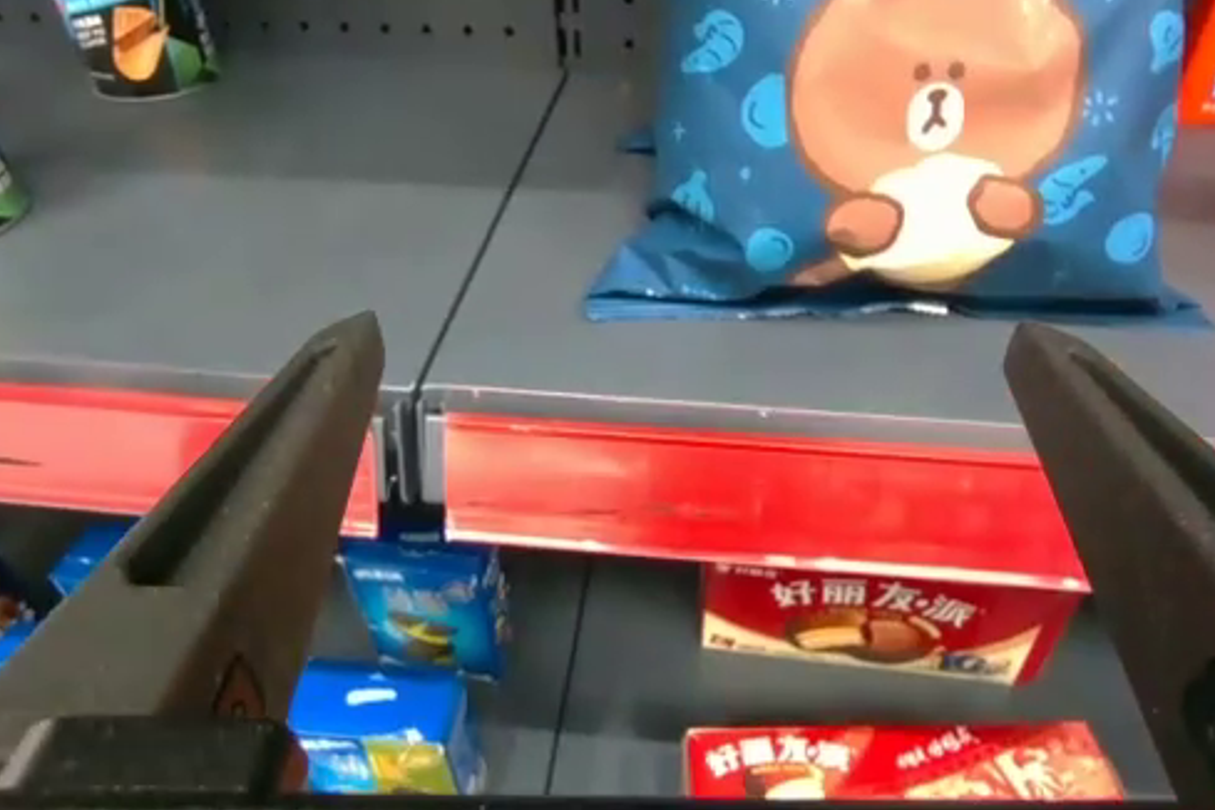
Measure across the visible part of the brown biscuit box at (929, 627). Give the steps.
Real size ≈ 27.0 cm
Endpoints: (703, 610), (1058, 638)
Size in the image = √((1058 - 703)² + (638 - 610)²) = 356 px
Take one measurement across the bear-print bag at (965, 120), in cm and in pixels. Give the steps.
Real size ≈ 16.5 cm
Endpoints: (657, 120), (1174, 120)
Size in the image = 1174 - 657 = 517 px
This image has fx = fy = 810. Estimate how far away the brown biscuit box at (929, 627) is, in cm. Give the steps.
Distance from the camera = focal length × real size / size in the image = 810 × 27.0 / 356 = 61.4 cm
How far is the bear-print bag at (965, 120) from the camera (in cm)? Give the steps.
Distance from the camera = focal length × real size / size in the image = 810 × 16.5 / 517 = 25.9 cm
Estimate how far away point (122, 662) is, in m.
0.07
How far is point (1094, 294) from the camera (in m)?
0.28
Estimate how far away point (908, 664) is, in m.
0.64
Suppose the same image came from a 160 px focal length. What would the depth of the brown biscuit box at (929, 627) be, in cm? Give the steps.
Distance from the camera = focal length × real size / size in the image = 160 × 27.0 / 356 = 12.1 cm
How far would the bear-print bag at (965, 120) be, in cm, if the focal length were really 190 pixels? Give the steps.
Distance from the camera = focal length × real size / size in the image = 190 × 16.5 / 517 = 6.1 cm
